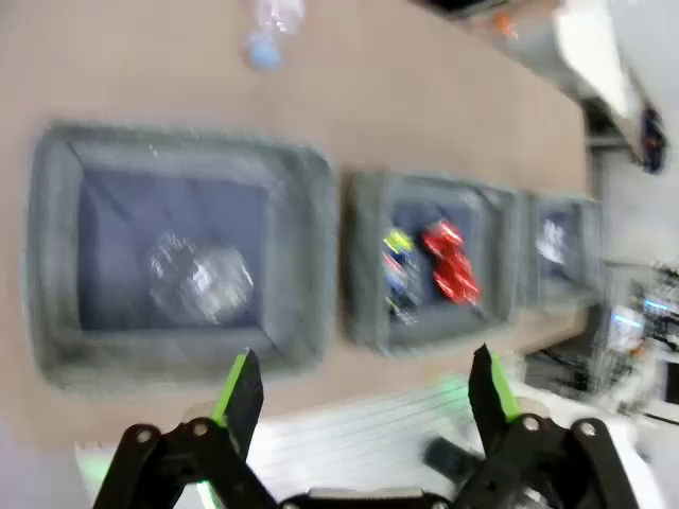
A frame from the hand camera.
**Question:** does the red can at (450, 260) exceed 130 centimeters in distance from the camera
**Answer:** no

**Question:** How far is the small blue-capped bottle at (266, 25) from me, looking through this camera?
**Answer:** about 35.7 centimeters

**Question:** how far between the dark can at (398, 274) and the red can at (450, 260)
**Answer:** about 10.1 centimeters

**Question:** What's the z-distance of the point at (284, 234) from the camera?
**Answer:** about 42.8 centimeters

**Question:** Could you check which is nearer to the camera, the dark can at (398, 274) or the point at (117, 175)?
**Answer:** the point at (117, 175)

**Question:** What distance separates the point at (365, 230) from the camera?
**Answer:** about 43.4 centimeters

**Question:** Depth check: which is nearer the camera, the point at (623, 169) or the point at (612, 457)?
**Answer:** the point at (612, 457)

